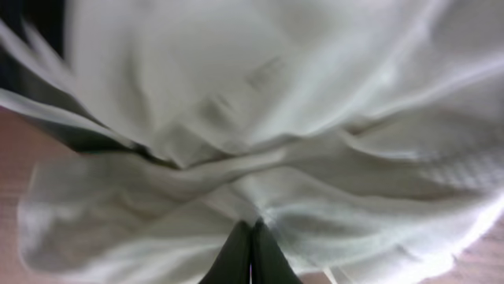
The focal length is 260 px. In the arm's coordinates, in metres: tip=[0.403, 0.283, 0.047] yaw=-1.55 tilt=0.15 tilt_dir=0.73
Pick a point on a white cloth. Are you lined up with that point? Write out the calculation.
White cloth: at (317, 105)
Where the gripper would land: (258, 178)
Offset right in the picture ≈ 0.028 m
Offset up in the picture ≈ 0.040 m
Picture right, in the arm's axes = (cos(yaw), sin(yaw)) = (cos(-1.55), sin(-1.55)) = (0.021, -1.000)
Picture up, in the arm's axes = (-sin(yaw), cos(yaw)) = (1.000, 0.021)
Move = offset right × picture right + offset up × picture up = 0.028 × (0.021, -1.000) + 0.040 × (1.000, 0.021) = (0.041, -0.027) m
New position = tip + move = (0.403, 0.283) + (0.041, -0.027) = (0.444, 0.256) m
Length of the move = √(0.041² + (-0.027)²) = 0.049 m
Lined up (within 0.02 m)? 0.049 ≥ 0.02, so no
